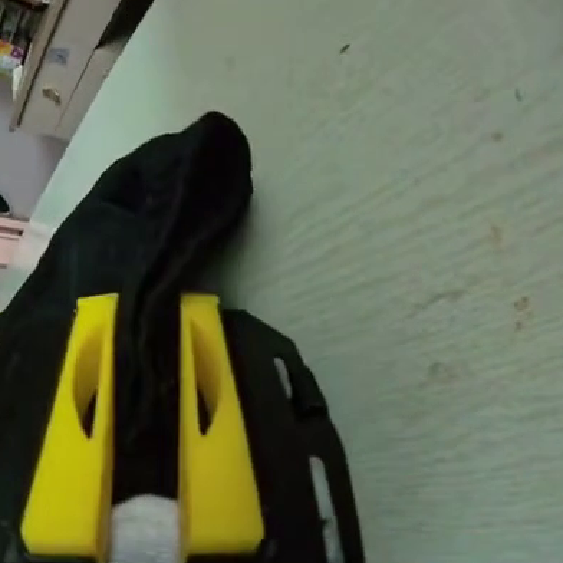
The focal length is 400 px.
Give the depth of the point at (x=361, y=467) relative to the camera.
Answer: That's 13.6 cm.
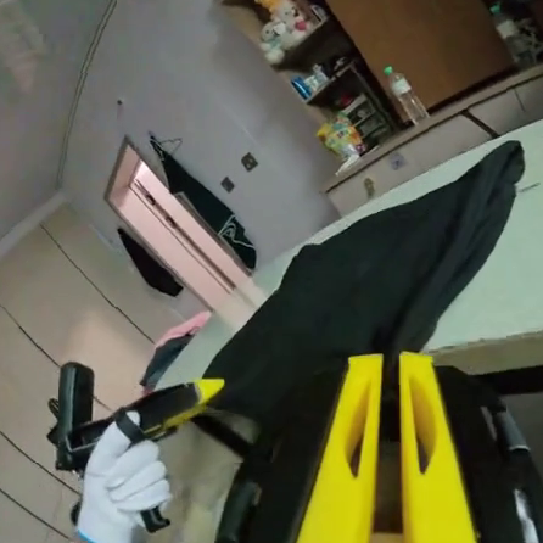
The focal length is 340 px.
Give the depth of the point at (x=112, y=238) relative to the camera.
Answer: That's 344.1 cm.
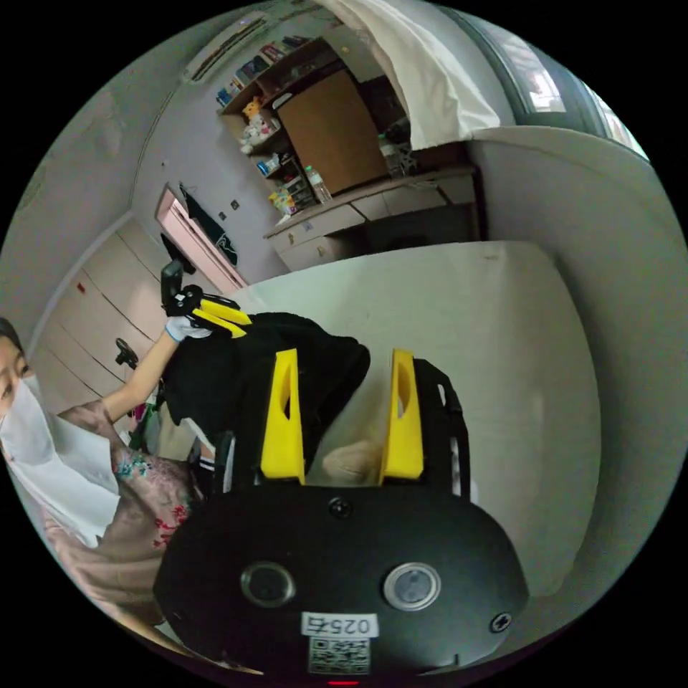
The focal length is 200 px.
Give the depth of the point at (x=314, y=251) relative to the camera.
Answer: That's 125.7 cm.
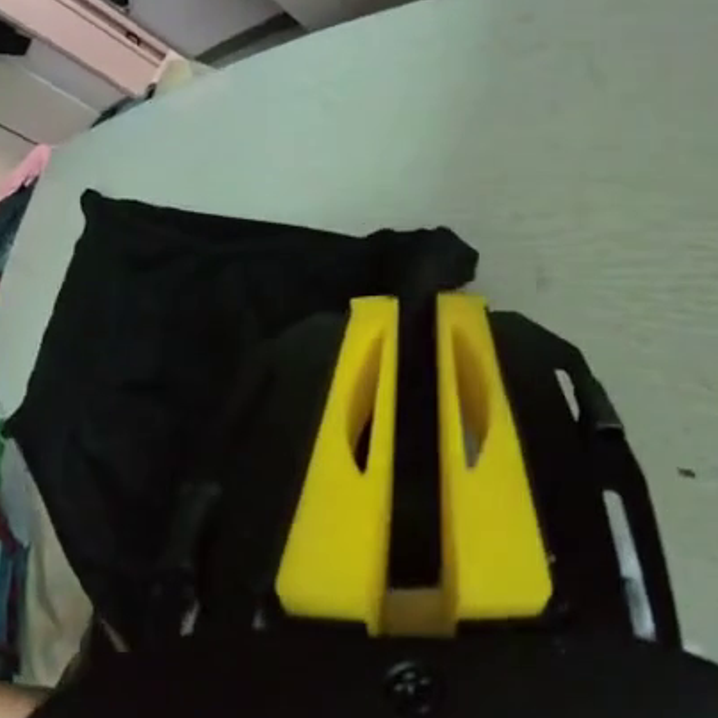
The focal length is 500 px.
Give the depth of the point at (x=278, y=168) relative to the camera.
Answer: That's 31.3 cm.
